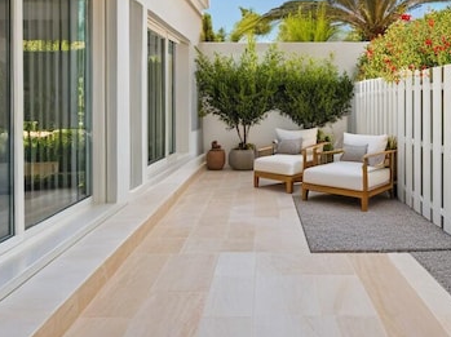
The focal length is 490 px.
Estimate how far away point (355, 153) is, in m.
6.645
